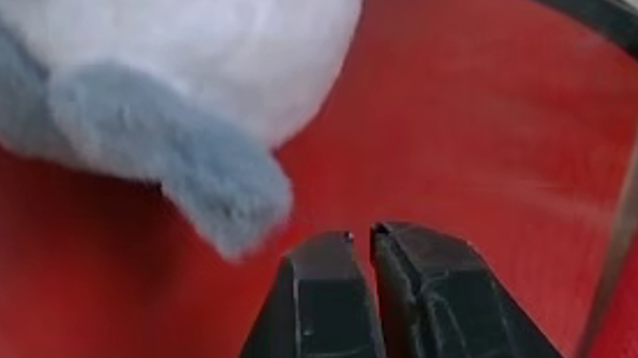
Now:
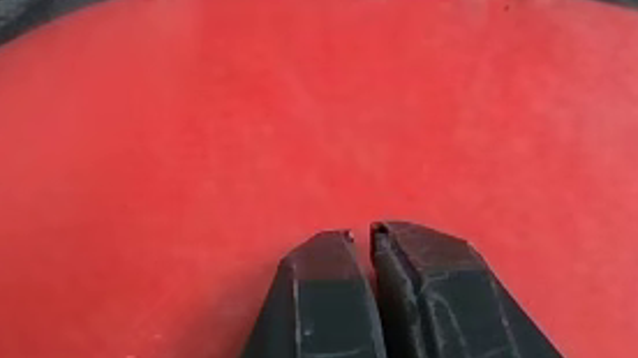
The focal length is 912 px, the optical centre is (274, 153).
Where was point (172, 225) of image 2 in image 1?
hidden
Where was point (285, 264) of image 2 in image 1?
on the gripper
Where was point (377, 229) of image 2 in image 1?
on the gripper
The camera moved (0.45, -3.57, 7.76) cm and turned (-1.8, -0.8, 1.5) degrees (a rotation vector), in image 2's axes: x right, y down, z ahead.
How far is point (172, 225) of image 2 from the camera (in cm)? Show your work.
In image 1: hidden, so can't triangulate
Depth by eye ~ 11.6 cm
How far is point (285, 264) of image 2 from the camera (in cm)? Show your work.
In image 1: it moves with the camera, so can't triangulate
Depth by eye ~ 9.1 cm
